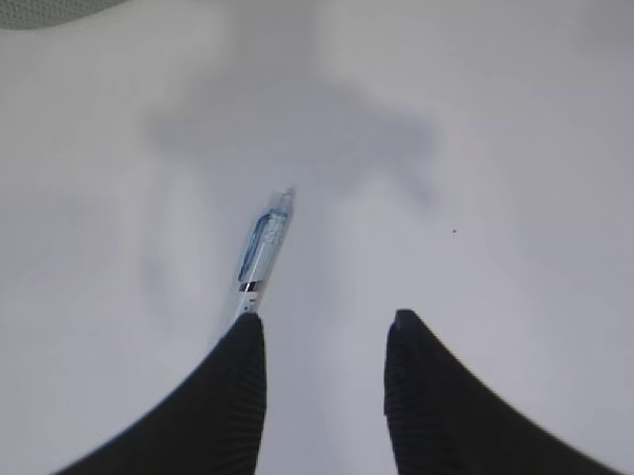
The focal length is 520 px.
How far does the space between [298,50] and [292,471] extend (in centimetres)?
25.3

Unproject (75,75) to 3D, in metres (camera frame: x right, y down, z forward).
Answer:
(-0.152, -0.102, 0.327)

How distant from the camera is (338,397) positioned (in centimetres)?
31.2

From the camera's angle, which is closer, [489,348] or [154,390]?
[489,348]

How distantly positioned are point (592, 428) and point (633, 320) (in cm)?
6.4

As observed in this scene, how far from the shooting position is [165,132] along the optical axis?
319 mm

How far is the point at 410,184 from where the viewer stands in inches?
11.72

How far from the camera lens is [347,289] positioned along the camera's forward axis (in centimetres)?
30.7

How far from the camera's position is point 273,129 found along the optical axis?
1.013 feet

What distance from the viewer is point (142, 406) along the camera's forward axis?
33.2 cm

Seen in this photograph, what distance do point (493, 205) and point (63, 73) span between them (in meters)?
0.276

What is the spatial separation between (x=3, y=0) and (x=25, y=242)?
0.483 feet

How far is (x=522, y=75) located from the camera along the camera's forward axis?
0.286m

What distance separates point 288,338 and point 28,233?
0.590 feet

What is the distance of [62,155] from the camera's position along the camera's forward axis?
0.331 m

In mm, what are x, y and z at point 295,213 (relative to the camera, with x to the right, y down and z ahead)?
(-13, -15, 309)

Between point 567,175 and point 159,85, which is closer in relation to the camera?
point 567,175

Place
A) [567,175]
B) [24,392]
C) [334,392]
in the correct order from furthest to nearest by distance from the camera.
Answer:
[24,392] → [334,392] → [567,175]

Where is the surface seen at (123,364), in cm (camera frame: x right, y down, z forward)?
(-12.1, 8.0, 33.2)

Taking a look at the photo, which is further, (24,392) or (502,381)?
(24,392)

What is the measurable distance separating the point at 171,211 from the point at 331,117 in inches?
4.49

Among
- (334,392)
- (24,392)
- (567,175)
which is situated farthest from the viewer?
(24,392)

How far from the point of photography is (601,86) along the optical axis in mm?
280
